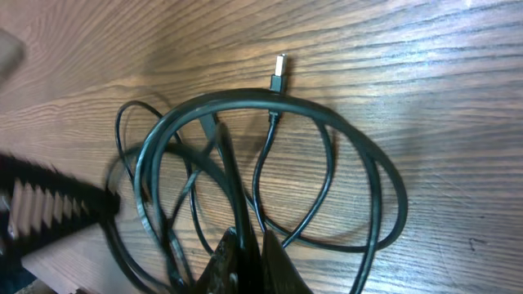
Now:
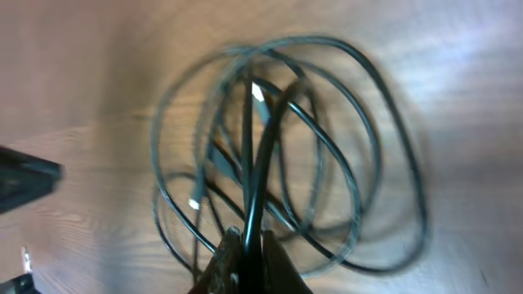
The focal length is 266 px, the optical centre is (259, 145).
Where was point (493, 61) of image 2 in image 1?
[496, 17]
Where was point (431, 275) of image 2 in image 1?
[419, 243]
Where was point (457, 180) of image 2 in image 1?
[450, 146]
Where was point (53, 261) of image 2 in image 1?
hidden
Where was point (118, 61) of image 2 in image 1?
[97, 27]
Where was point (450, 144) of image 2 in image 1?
[445, 108]
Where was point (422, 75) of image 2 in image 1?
[420, 35]
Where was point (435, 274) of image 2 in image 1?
[422, 242]
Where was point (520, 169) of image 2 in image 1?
[515, 133]
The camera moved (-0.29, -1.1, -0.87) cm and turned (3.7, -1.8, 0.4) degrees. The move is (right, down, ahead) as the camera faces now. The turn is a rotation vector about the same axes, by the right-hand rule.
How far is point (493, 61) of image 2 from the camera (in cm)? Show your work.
In image 1: (496, 17)
Lens distortion: small
With the camera's turn undone = (496, 17) rotated by (-3.7, 1.8, -0.4) degrees = (503, 33)
Shift in y = 33 - 61 = -28 px
Pixels from centre = 33 - 145 = -112 px
Depth = (focal length · move down - pixels from centre · move ahead) / shift = (266 · (-1.1) - (-112) · (-0.87)) / (-28) = (-292.6 - 97.44) / (-28) = -390.04 / (-28) = 13.9 cm
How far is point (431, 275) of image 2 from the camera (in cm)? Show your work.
In image 1: (419, 243)
Lens distortion: small
With the camera's turn undone = (419, 243) rotated by (-3.7, 1.8, -0.4) degrees = (436, 264)
Shift in y = 264 - 275 = -11 px
Pixels from centre = 264 - 145 = 119 px
Depth = (focal length · move down - pixels from centre · move ahead) / shift = (266 · (-1.1) - 119 · (-0.87)) / (-11) = (-292.6 - (-103.53)) / (-11) = -189.07 / (-11) = 17.2 cm
